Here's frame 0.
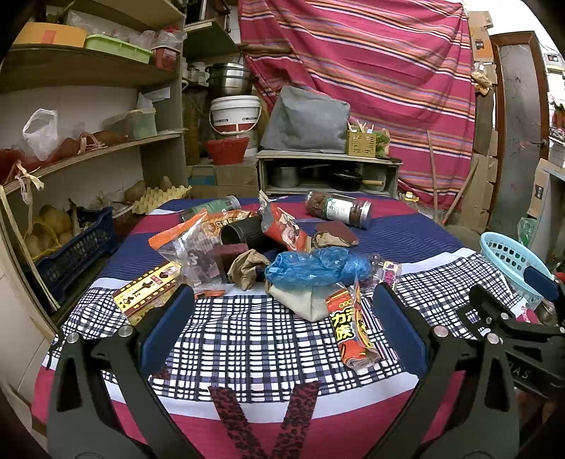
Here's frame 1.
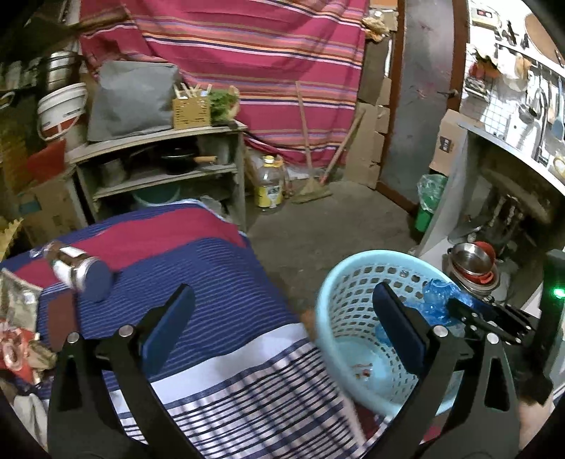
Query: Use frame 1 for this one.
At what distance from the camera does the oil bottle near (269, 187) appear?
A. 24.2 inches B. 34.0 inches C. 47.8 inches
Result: C.
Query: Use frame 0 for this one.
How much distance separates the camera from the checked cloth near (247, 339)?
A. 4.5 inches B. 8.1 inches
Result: B.
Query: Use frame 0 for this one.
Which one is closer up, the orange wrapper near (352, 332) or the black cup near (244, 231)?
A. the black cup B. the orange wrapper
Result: B.
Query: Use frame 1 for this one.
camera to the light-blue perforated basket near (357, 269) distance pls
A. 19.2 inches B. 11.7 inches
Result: B.
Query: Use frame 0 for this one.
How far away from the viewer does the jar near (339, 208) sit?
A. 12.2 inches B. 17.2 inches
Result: B.
